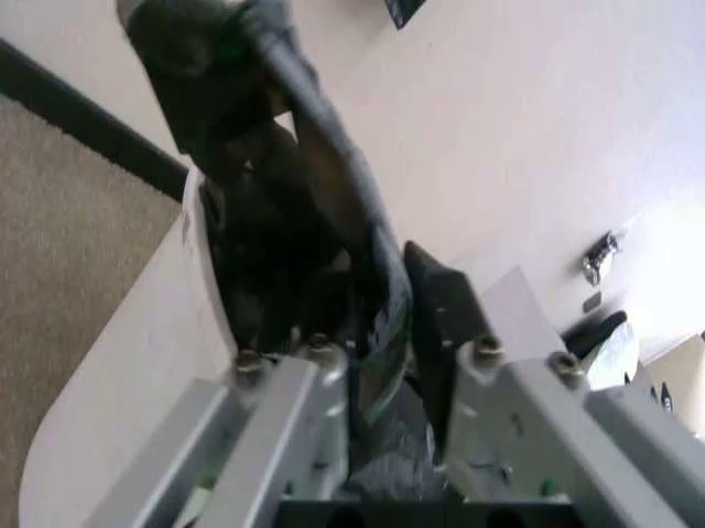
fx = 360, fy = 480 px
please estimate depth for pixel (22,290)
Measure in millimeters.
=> 359 mm.
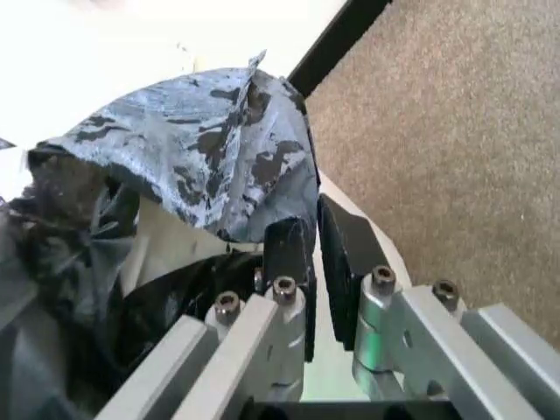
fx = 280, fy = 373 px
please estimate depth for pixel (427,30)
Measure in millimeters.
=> 378 mm.
